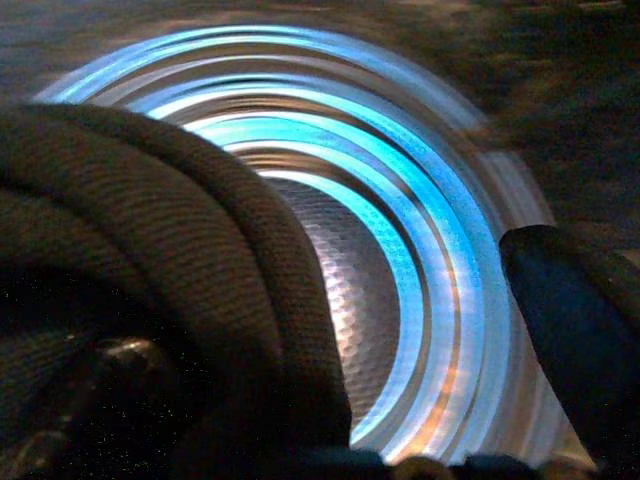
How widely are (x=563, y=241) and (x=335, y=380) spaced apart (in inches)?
2.03

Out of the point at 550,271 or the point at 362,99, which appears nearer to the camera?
the point at 550,271

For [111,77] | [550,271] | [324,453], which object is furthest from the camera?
[111,77]

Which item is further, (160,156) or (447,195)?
(447,195)

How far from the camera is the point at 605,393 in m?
0.066

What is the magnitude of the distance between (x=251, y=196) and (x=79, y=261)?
27 millimetres

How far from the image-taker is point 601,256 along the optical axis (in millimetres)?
70

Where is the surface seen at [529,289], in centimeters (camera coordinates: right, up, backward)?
(4.4, -1.1, -8.5)

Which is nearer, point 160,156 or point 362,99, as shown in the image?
point 160,156

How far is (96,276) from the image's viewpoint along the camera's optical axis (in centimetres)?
6.0

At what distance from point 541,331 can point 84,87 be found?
43.9cm

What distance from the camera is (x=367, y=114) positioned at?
1.537 ft

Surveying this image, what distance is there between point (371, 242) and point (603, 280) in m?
0.411

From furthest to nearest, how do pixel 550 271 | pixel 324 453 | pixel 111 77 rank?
pixel 111 77, pixel 550 271, pixel 324 453

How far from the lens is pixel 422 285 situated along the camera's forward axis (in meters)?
0.461

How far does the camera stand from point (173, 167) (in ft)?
0.212

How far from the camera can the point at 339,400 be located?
2.71 inches

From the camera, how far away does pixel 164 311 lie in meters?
0.061

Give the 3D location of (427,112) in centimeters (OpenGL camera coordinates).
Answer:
(12.1, 13.9, -45.6)

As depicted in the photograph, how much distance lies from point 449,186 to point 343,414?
0.426 m

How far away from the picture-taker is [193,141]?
2.69 inches

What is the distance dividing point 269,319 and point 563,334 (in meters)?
0.055

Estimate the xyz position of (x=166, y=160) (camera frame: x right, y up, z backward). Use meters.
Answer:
(-0.025, 0.012, -0.065)
